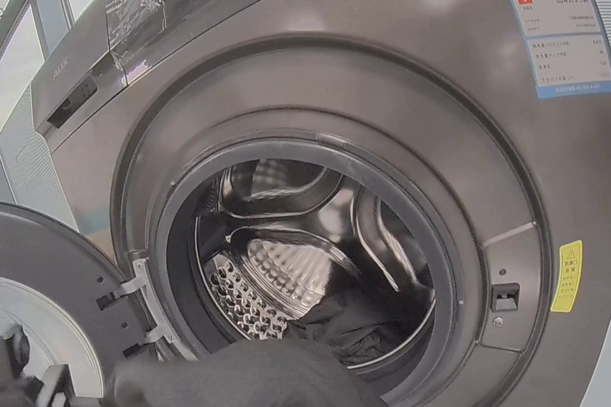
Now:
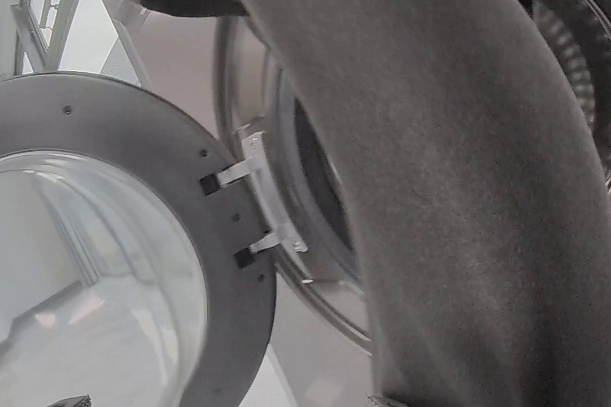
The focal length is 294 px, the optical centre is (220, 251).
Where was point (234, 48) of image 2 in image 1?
[127, 197]
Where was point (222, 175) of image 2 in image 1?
[116, 291]
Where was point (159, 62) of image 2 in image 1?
[71, 181]
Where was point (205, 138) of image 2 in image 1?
[103, 267]
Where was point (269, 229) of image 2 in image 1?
[152, 327]
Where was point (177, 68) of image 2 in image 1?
[85, 193]
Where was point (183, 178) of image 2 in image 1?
[85, 299]
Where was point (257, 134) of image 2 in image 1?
[143, 260]
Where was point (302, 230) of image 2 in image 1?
[175, 328]
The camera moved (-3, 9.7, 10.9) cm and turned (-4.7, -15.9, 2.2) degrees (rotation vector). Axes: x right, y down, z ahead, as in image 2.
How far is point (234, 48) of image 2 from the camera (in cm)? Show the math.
Match in image 1: (127, 197)
Lens distortion: too large to triangulate
Estimated depth: about 23.7 cm
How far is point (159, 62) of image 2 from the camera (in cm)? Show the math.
Match in image 1: (71, 181)
Lens distortion: too large to triangulate
Estimated depth: about 30.6 cm
